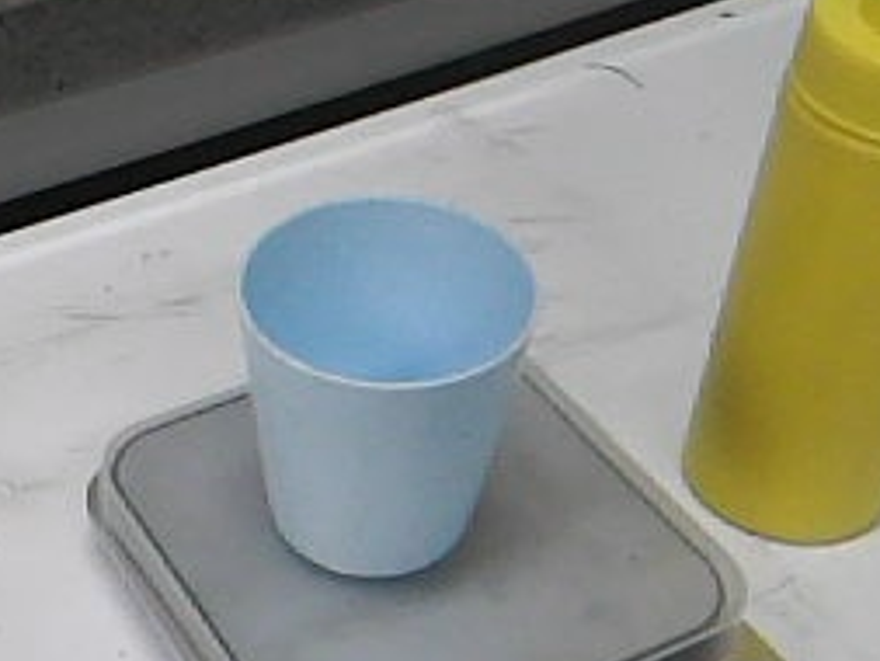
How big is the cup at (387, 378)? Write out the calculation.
Actual size: about 9.9 cm
Opposite edges: (387, 200), (387, 575)
Size in pixels = 575 - 200 = 375 px
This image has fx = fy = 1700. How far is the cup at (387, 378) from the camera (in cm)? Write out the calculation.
Depth = focal length * actual size / size in pixels = 1700 * 9.9 / 375 = 44.9 cm
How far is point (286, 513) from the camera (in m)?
0.457
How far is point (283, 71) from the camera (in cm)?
66.1
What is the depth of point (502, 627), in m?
0.453
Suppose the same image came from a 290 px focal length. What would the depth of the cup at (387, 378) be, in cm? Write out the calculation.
Depth = focal length * actual size / size in pixels = 290 * 9.9 / 375 = 7.7 cm
